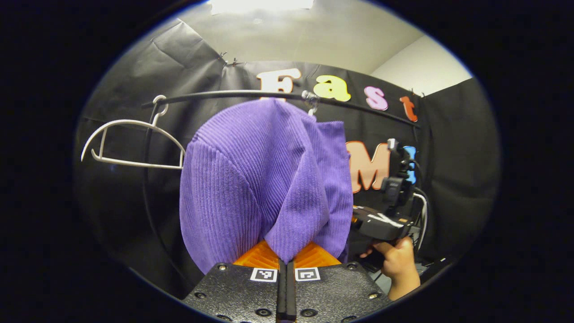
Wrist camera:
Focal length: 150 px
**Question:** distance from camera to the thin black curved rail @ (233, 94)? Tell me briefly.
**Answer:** 24.2 centimeters.

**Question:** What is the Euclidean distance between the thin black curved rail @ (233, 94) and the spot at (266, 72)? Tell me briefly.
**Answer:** 68.6 centimeters

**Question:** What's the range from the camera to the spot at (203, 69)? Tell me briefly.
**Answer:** That's 51.0 centimeters.

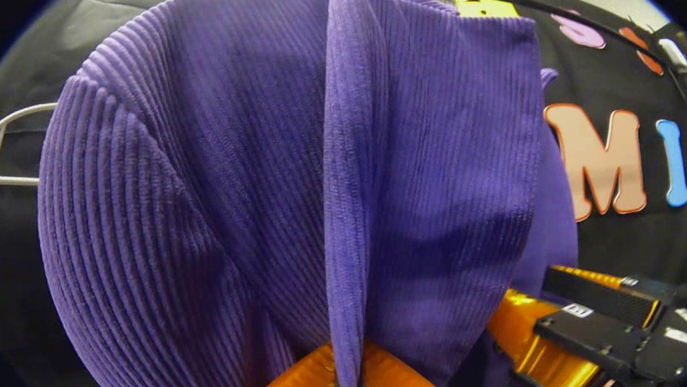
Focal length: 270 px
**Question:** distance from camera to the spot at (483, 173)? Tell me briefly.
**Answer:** 11.0 centimeters.

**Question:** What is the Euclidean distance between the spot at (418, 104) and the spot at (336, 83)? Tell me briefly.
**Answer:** 4.1 centimeters

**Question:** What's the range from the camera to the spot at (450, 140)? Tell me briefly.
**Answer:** That's 11.2 centimeters.

